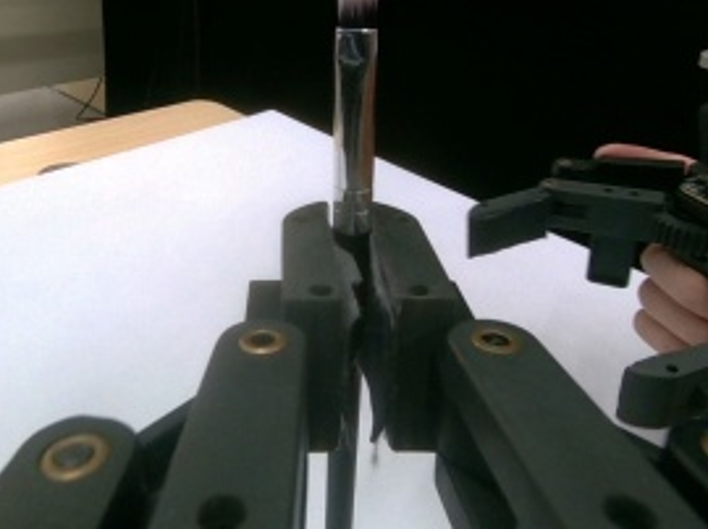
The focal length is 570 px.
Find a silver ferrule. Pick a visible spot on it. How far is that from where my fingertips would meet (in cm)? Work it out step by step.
Where the fingertips would meet: pixel (340, 252), depth ≈ 11.4 cm
Silver ferrule: pixel (355, 43), depth ≈ 8.7 cm
Ahead = object depth - fingertip depth = 8.7 - 11.4 = -2.7 cm
Right of the fingertips ≈ 0.0 cm
Down from the fingertips ≈ -3.4 cm
Distance = √(ahead² + right² + down²) = √((-2.7)² + 0.0² + (-3.4)²) = 4.3 cm
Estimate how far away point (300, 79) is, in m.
1.26
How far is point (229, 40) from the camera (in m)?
1.38
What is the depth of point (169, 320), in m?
0.33
